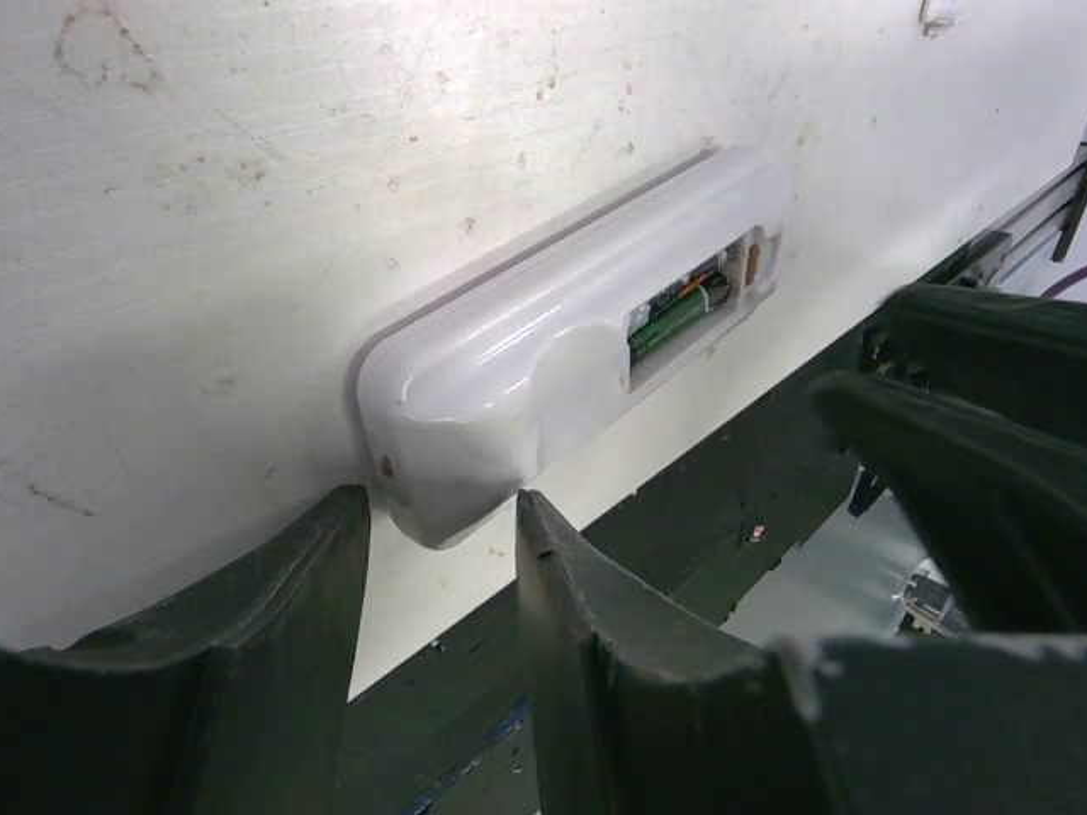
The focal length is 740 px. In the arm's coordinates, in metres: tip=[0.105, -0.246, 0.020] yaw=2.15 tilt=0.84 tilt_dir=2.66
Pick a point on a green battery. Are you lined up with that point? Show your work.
Green battery: pixel (705, 296)
Spot straight below the gripper: (439, 500)
Offset right in the image ≈ 0.084 m
Offset up in the image ≈ 0.024 m
Image right, in the arm's axes = (cos(yaw), sin(yaw)) = (cos(2.15), sin(2.15)) = (-0.547, 0.837)
Image up, in the arm's axes = (-sin(yaw), cos(yaw)) = (-0.837, -0.547)
Move = offset right · image right + offset up · image up = 0.084 · (-0.547, 0.837) + 0.024 · (-0.837, -0.547) = (-0.066, 0.057) m
New position = tip + move = (0.105, -0.246) + (-0.066, 0.057) = (0.039, -0.189) m
Distance to move = √((-0.066)² + 0.057²) = 0.087 m
Lined up (within 0.02 m)? 0.087 ≥ 0.02, so no
